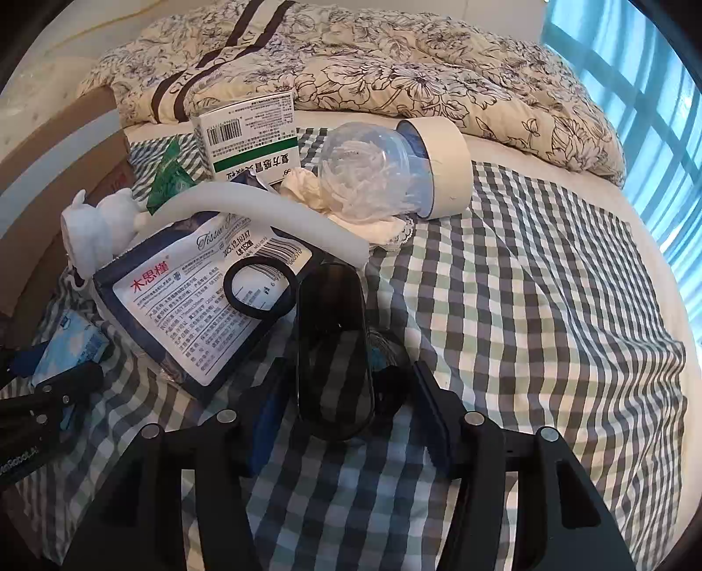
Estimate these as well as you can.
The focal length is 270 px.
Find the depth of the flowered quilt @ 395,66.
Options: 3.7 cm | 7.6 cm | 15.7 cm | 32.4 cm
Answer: 32.4 cm
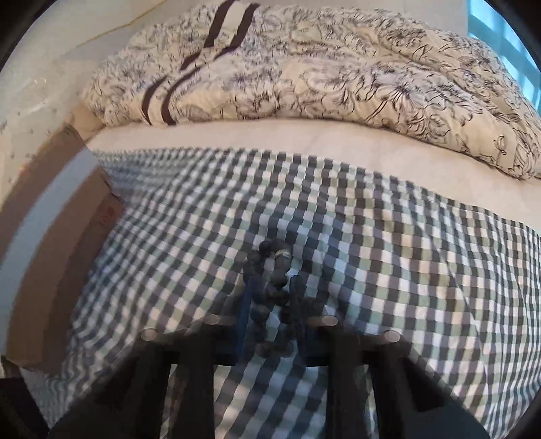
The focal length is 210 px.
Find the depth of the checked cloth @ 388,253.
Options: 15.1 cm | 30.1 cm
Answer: 15.1 cm
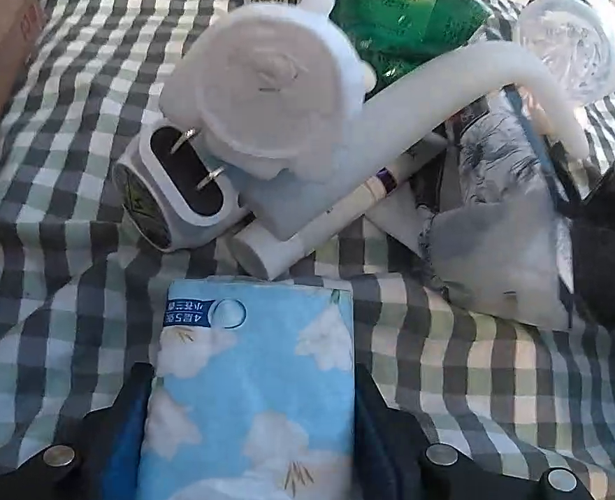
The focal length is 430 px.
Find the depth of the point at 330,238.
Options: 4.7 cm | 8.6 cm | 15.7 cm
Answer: 15.7 cm
